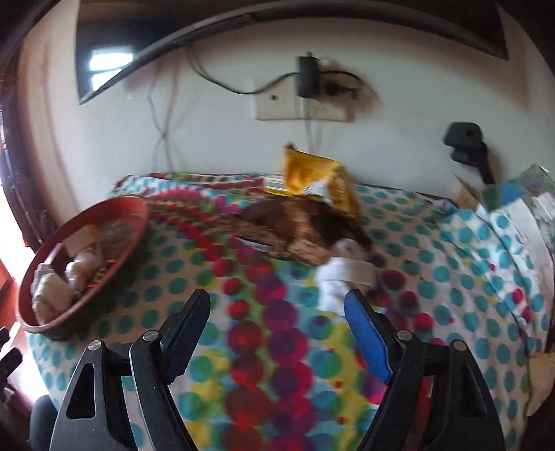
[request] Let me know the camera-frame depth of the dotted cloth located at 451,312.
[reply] 150 mm, roughly.
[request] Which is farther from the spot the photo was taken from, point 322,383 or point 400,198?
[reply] That's point 400,198.
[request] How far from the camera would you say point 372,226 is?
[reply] About 271 mm.
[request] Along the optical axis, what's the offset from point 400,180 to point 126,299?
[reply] That's about -155 mm.
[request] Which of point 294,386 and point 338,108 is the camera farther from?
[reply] I'd go with point 338,108.
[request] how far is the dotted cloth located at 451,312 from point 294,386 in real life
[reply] Approximately 167 mm.
